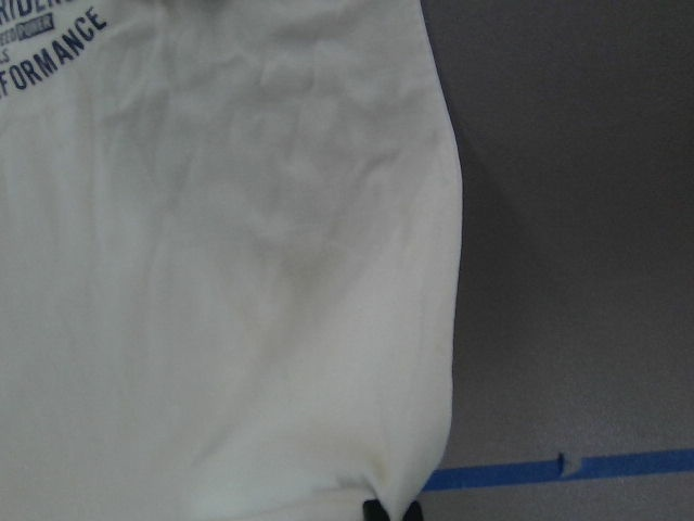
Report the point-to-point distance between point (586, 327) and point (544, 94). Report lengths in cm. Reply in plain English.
The distance is about 9 cm.
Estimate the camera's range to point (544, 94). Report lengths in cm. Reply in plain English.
Around 19 cm.
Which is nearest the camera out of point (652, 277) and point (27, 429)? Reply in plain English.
The closer one is point (652, 277).
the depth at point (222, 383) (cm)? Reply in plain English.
About 23 cm.
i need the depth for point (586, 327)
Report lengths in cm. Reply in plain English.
Point (586, 327) sits about 21 cm away.
